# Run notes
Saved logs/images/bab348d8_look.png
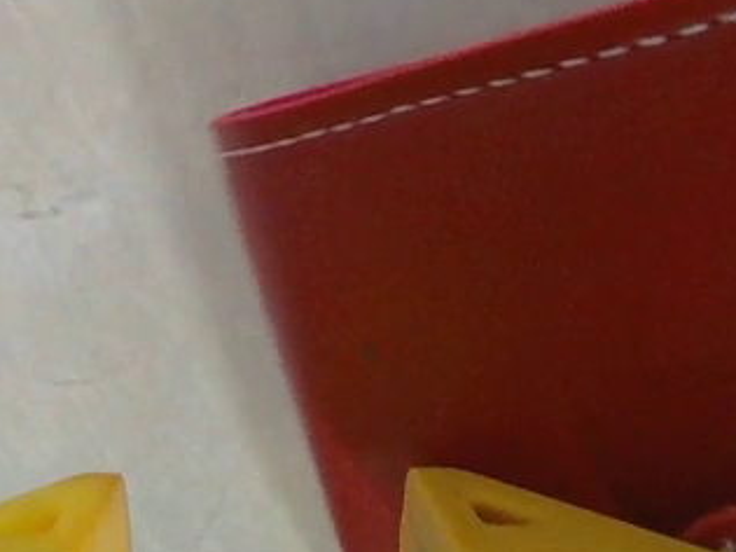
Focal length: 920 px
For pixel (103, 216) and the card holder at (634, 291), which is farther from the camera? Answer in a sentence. Of the pair pixel (103, 216) and the card holder at (634, 291), the one farther out is pixel (103, 216).
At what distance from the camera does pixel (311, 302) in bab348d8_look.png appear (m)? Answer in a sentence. The distance from the camera to pixel (311, 302) in bab348d8_look.png comes out to 0.106 meters.
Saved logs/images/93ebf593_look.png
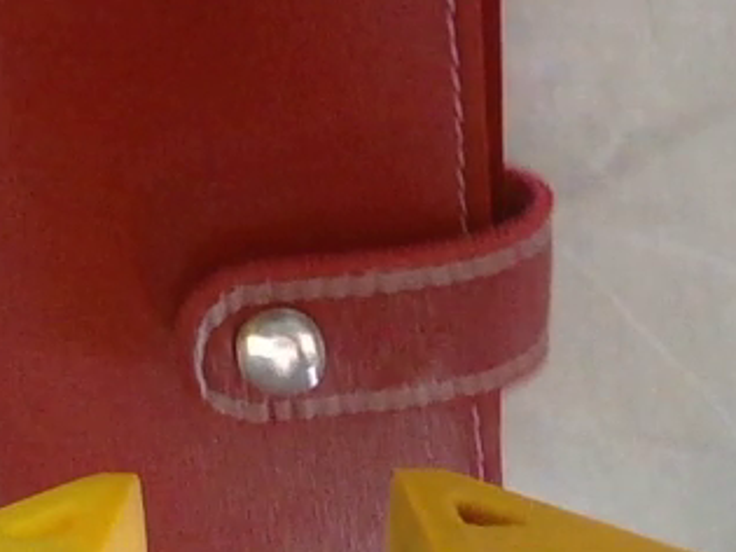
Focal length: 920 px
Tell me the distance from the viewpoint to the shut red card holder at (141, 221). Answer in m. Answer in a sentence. The shut red card holder at (141, 221) is at a depth of 0.097 meters.
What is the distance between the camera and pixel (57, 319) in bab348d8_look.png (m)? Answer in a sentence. Along the camera's viewing axis, pixel (57, 319) in bab348d8_look.png is 0.136 meters out.
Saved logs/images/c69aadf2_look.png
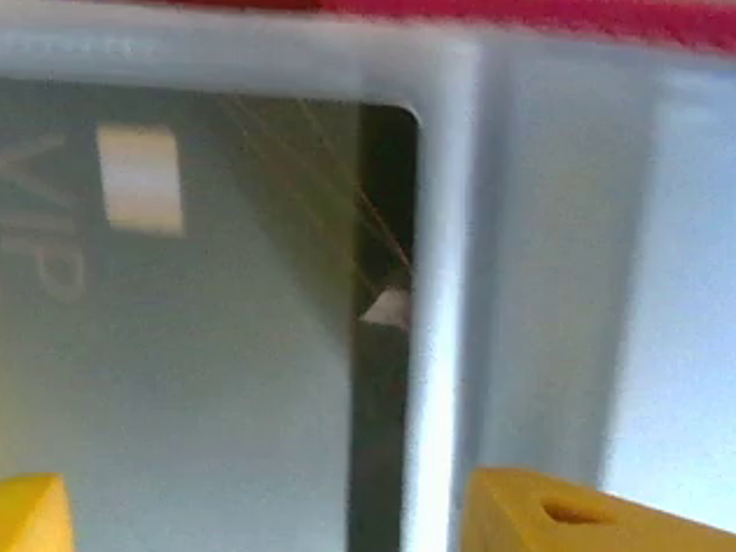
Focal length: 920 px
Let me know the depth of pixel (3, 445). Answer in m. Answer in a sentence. From the viewpoint of this photo, pixel (3, 445) is 0.112 meters away.
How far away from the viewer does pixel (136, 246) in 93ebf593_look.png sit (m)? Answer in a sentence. The range from the camera to pixel (136, 246) in 93ebf593_look.png is 0.098 meters.
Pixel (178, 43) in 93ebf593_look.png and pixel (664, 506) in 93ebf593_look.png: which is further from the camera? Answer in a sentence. Out of pixel (178, 43) in 93ebf593_look.png and pixel (664, 506) in 93ebf593_look.png, the one further from the camera is pixel (664, 506) in 93ebf593_look.png.
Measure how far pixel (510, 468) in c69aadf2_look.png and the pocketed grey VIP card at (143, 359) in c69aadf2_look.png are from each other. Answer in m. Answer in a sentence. The distance of pixel (510, 468) in c69aadf2_look.png from the pocketed grey VIP card at (143, 359) in c69aadf2_look.png is about 0.039 meters.
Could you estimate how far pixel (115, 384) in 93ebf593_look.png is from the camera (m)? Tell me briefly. The depth of pixel (115, 384) in 93ebf593_look.png is 0.108 meters.
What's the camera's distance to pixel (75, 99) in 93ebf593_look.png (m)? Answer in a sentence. The camera sees pixel (75, 99) in 93ebf593_look.png at a depth of 0.089 meters.
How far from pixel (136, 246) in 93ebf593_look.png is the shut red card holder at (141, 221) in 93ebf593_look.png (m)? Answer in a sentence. Pixel (136, 246) in 93ebf593_look.png lies at a distance from the shut red card holder at (141, 221) in 93ebf593_look.png of about 0.003 meters.
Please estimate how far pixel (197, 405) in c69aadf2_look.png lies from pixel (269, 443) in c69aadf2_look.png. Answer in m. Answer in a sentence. distance from pixel (197, 405) in c69aadf2_look.png to pixel (269, 443) in c69aadf2_look.png is roughly 0.009 meters
